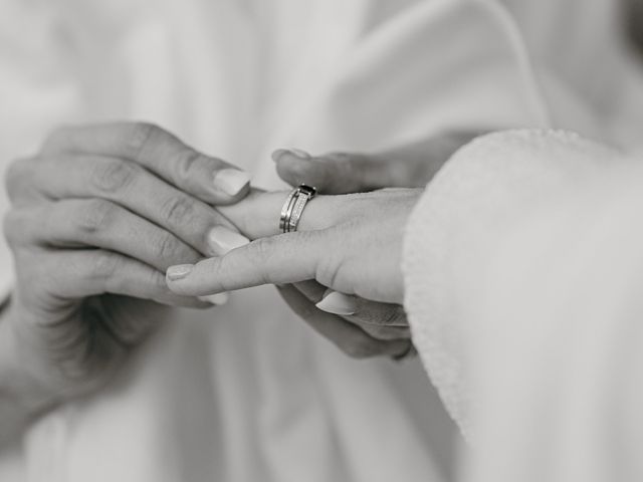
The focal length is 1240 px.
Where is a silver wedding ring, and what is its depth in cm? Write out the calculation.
Location: (294, 207)
Edge pixels: (281, 231), (306, 186)
Size in pixels = sqrt((306 - 281)^2 + (231 - 186)^2) = 51 px
Real size: about 2.0 cm
Depth = focal length * real size / size in pixels = 1240 * 2.0 / 51 = 48.6 cm
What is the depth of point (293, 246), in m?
0.449
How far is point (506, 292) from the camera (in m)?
0.391
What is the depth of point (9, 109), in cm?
59.5
